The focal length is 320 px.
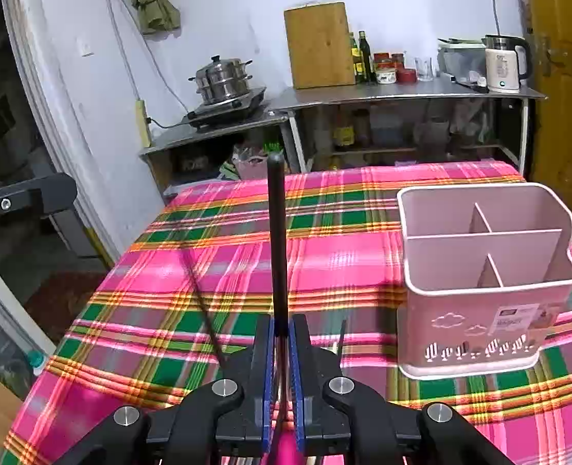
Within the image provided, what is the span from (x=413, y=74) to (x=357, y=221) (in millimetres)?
1219

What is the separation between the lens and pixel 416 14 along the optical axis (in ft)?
3.95

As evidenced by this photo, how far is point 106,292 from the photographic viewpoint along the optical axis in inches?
18.29

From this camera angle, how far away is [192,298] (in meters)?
0.41

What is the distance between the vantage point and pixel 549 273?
0.685 feet

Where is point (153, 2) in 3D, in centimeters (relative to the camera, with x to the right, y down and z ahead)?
(-70.8, -126.7, 127.4)

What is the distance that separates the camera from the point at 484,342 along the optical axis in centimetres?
21.3

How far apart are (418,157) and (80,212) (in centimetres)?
166.3

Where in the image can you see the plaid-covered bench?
(382,219)

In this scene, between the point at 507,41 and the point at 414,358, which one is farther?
the point at 507,41

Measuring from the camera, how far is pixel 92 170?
1.17 meters

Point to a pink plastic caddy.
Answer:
(488,281)

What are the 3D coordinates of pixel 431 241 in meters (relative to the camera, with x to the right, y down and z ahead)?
(0.111, 0.006, 0.225)

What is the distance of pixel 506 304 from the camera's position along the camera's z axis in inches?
7.29

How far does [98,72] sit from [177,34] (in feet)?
1.96

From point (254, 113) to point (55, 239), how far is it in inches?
96.75

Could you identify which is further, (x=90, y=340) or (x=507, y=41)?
(x=507, y=41)

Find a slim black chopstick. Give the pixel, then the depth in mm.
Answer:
(278,240), 102 mm

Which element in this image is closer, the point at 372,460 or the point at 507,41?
the point at 372,460

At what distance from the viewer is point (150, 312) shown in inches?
15.89
